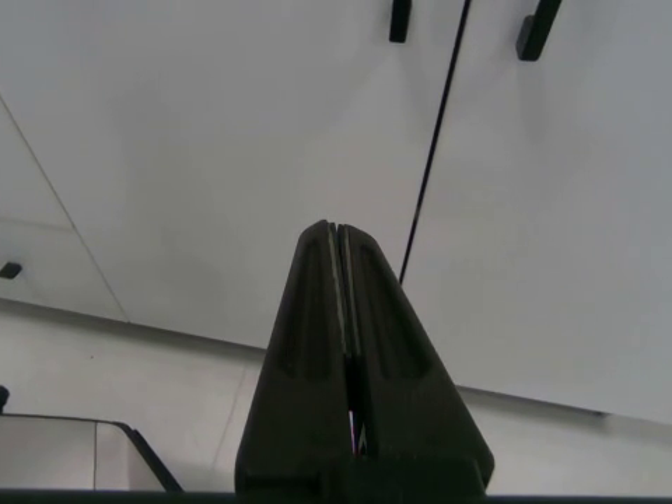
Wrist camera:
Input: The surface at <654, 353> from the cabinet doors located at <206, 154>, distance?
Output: 584 millimeters or so.
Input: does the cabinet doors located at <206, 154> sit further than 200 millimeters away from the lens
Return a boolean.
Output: true
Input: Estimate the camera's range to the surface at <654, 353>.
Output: The camera is 592 millimeters from the surface at <654, 353>.
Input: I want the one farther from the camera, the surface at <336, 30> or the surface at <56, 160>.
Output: It would be the surface at <56, 160>.
